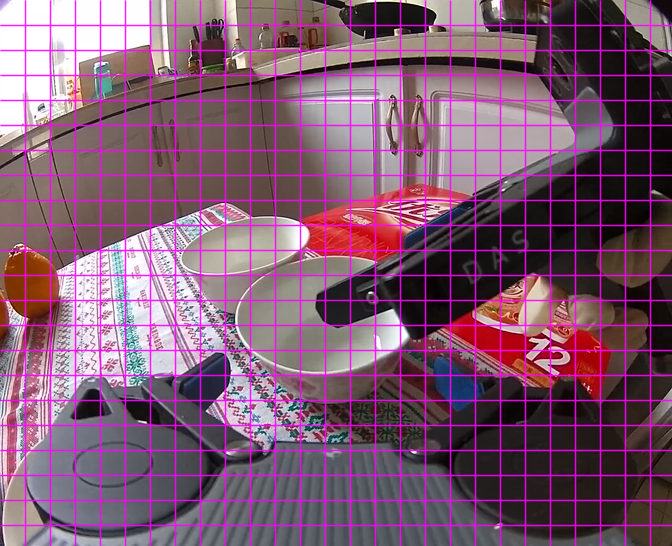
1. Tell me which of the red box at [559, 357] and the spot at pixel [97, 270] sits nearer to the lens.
The red box at [559, 357].
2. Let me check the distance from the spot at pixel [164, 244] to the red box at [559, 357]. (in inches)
Approx. 18.9 inches.
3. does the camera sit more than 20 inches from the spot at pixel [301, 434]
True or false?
False.
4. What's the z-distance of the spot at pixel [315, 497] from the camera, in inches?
Approx. 1.8 inches.
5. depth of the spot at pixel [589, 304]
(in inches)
Approx. 4.1 inches.
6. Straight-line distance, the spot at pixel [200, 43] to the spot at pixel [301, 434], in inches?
Approx. 62.2 inches.
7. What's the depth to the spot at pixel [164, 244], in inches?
Approx. 15.4 inches.
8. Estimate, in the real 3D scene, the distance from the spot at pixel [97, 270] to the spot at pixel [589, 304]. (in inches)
Approx. 20.0 inches.
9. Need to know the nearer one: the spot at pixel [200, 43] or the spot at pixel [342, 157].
The spot at pixel [342, 157].
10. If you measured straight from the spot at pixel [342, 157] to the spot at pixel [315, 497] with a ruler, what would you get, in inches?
Approx. 34.7 inches.
